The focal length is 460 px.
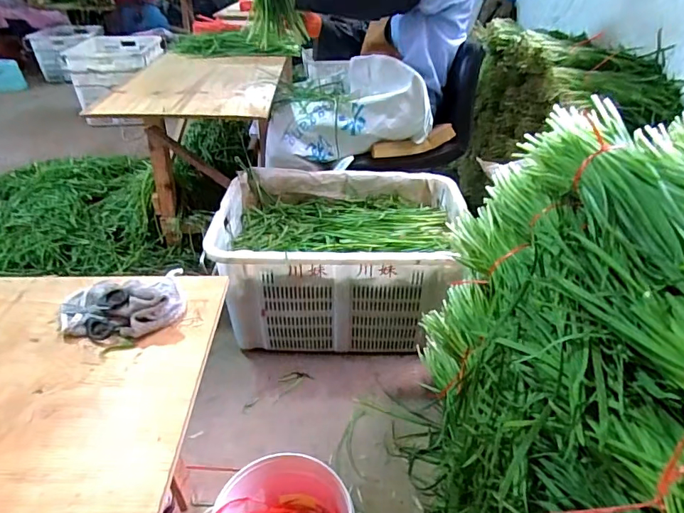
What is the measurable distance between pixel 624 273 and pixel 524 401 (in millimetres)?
223

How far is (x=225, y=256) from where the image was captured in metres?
1.111

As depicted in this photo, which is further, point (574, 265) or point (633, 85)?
point (633, 85)

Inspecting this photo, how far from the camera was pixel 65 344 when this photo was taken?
0.629 meters

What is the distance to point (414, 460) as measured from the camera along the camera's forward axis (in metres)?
1.057

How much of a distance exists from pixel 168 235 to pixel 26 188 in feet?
2.716

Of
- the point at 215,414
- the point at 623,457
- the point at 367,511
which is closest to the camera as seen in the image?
the point at 623,457

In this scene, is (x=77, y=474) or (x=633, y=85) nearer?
(x=77, y=474)

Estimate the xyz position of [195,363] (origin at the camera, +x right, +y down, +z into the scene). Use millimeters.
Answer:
(-189, 138, 598)

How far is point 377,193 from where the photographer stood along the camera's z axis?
1.516m

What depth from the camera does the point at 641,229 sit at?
0.522m

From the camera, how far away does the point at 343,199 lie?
5.005 feet

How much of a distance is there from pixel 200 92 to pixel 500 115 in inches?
45.52

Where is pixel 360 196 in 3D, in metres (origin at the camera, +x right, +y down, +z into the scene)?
(0.060, -0.197, 1.520)

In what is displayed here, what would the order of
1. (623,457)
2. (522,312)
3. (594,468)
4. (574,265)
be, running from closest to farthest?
(623,457) < (594,468) < (574,265) < (522,312)

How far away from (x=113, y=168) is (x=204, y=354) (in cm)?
198.7

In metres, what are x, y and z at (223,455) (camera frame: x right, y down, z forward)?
(-0.270, 0.454, 1.056)

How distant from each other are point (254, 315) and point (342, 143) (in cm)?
63.6

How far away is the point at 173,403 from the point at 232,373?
29.29 inches

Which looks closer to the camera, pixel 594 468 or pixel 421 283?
pixel 594 468

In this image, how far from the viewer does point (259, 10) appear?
141.3 centimetres

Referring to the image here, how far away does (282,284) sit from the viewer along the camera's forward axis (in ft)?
3.854

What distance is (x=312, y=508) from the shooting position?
944 millimetres
